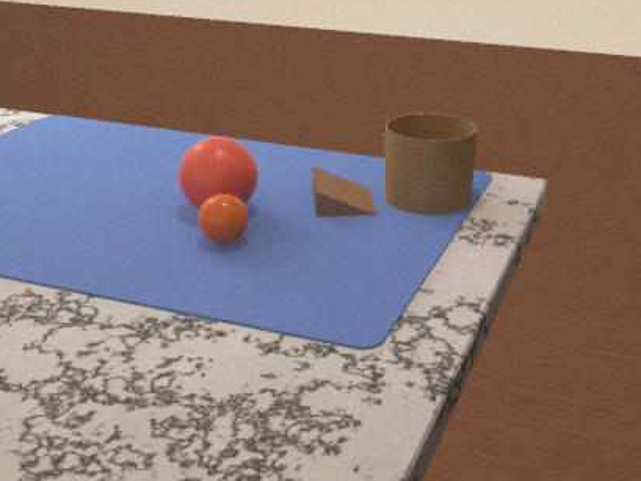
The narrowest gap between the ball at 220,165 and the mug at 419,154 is 0.114 metres.
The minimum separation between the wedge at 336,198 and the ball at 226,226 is 0.067 metres.
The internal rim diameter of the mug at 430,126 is 0.079 metres.
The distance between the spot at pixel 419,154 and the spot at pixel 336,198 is 0.081 metres.
